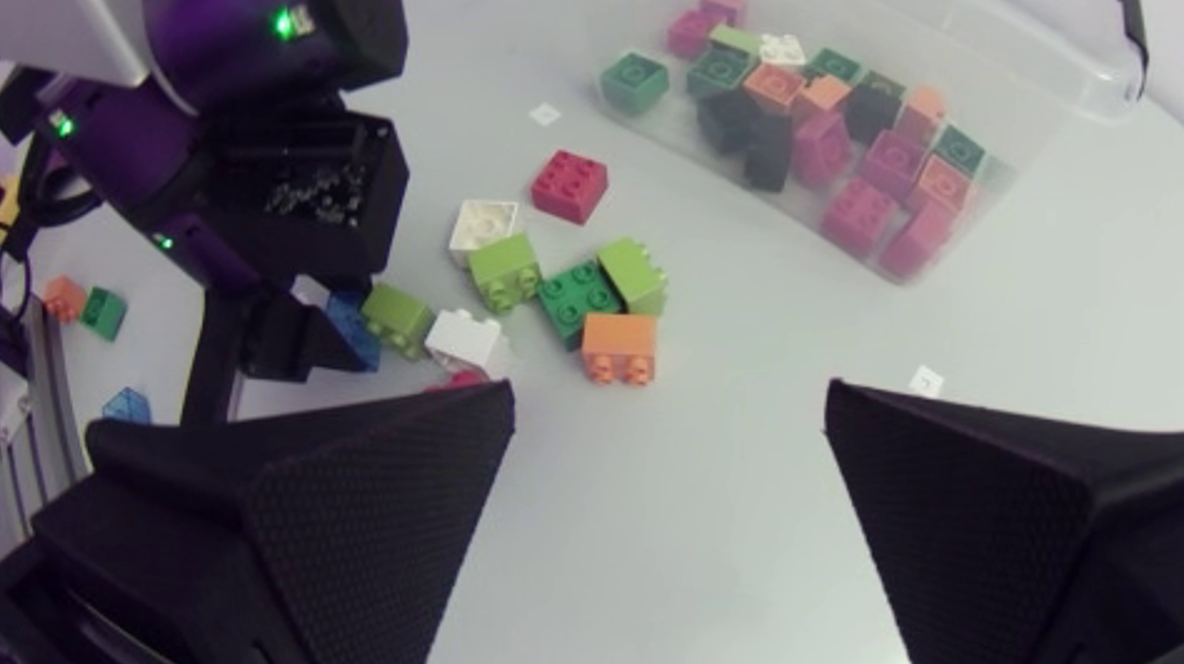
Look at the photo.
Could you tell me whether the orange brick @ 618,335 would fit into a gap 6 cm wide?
Yep.

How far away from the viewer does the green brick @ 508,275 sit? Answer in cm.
25.9 cm.

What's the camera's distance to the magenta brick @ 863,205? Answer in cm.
26.8 cm.

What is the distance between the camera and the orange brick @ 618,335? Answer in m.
0.242 m.

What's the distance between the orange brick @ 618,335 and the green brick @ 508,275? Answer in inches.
2.4 in.

